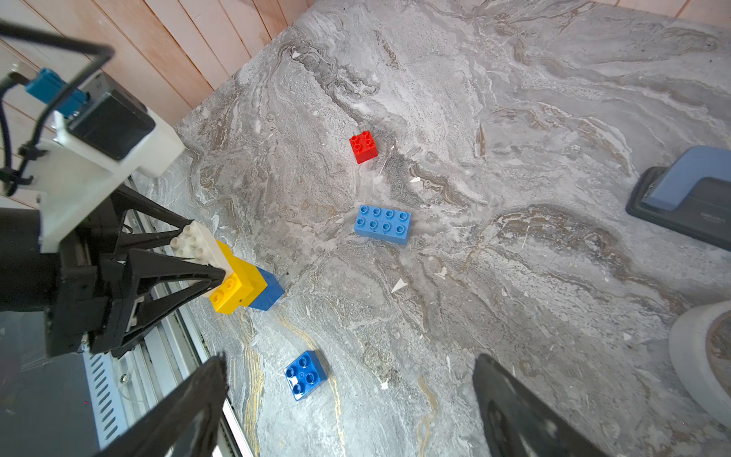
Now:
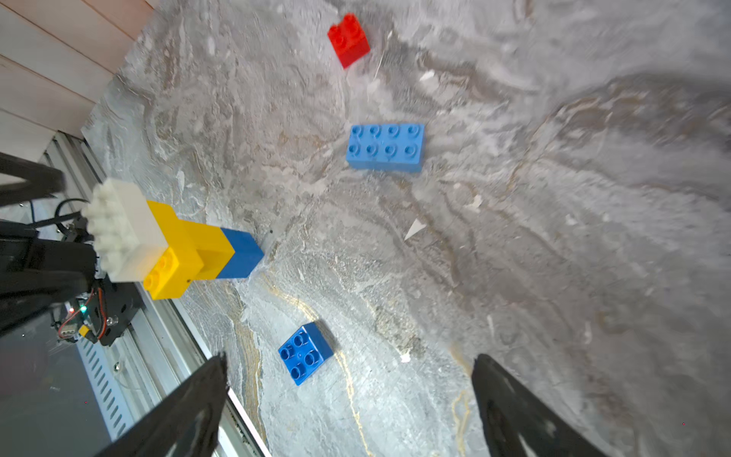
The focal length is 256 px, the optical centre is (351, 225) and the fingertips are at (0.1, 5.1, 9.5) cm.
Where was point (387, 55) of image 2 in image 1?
[389, 161]
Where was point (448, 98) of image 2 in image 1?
[428, 197]
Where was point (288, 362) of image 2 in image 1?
[291, 380]
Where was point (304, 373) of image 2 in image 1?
[303, 391]
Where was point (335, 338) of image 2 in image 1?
[330, 366]
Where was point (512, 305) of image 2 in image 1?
[464, 350]
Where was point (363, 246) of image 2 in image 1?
[359, 294]
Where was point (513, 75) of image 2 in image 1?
[471, 190]
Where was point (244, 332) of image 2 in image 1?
[252, 355]
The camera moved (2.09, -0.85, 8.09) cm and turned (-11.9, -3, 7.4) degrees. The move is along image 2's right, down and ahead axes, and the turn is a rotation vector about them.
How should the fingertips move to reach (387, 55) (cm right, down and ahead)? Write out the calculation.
Match in image 1: (389, 161)
Lens distortion: small, but non-square pixels can throw off triangulation
Depth ≈ 25.6 cm
Right of the camera ≈ 3.6 cm
Down from the camera ≈ -15.9 cm
From the fingertips = (right, down, depth) - fingertips = (3.6, -15.9, 25.6) - (0.1, 5.1, 9.5) = (3.5, -21.0, 16.1) cm
If I closed now, would that point be between the fingertips? no
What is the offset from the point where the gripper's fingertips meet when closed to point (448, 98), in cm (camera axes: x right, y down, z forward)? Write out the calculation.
Match in image 1: (428, 197)
Lens distortion: small, but non-square pixels can throw off triangulation
Depth ≈ 22.6 cm
Right of the camera ≈ 8.6 cm
Down from the camera ≈ -10.5 cm
From the fingertips = (right, down, depth) - fingertips = (8.6, -10.5, 22.6) - (0.1, 5.1, 9.5) = (8.5, -15.6, 13.1) cm
If I closed now, would that point be between the fingertips? no
